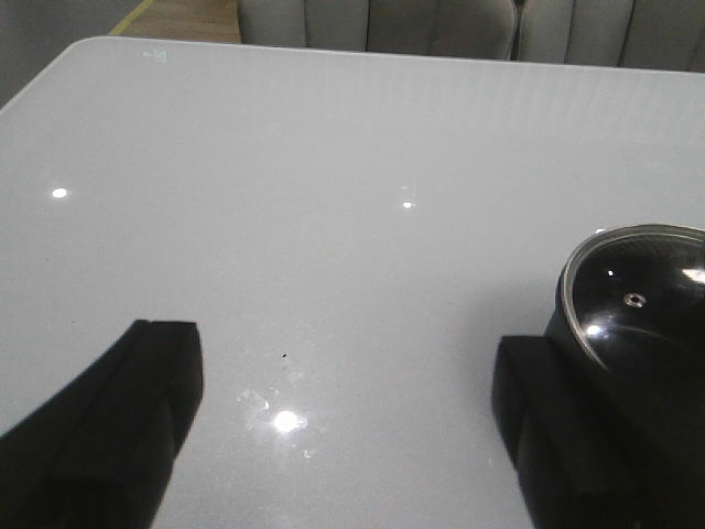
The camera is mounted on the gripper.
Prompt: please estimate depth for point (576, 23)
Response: 40.5 in.

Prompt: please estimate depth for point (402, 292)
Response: 16.8 in.

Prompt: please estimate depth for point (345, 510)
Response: 11.7 in.

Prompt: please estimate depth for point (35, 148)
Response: 21.8 in.

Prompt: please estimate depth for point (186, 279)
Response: 16.7 in.

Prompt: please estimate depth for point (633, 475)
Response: 2.9 in.

